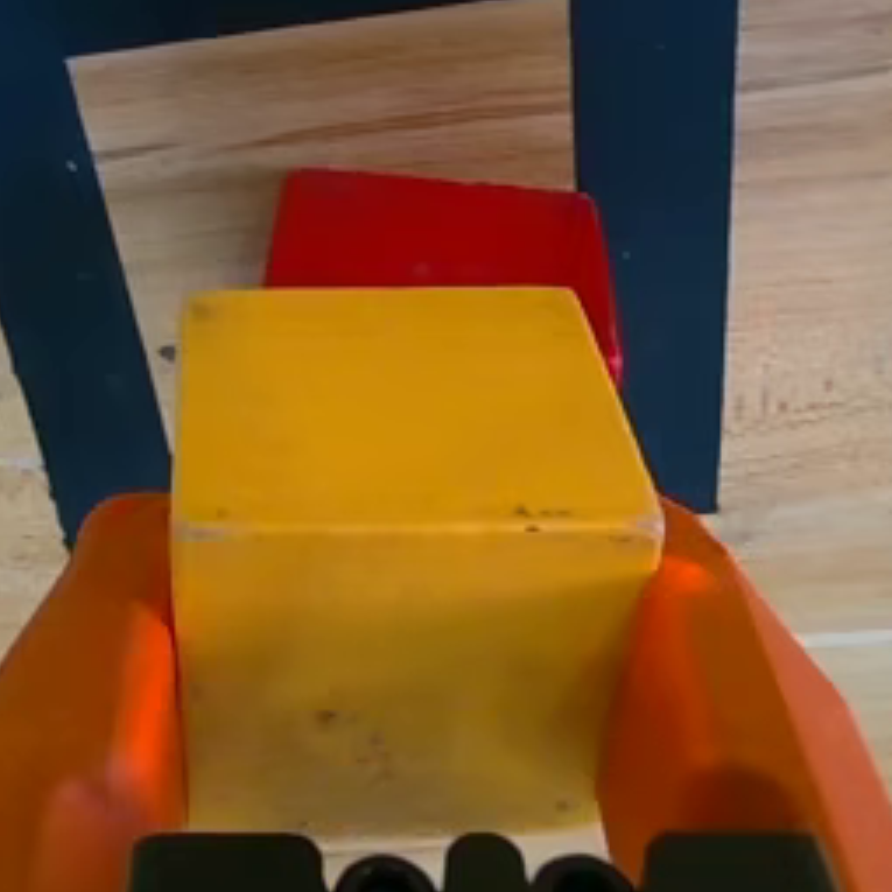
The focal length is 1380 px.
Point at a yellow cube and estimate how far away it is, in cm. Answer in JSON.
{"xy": [418, 515], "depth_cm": 11.6}
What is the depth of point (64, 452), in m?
0.21
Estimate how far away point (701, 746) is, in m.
0.10
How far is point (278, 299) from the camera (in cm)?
14.0
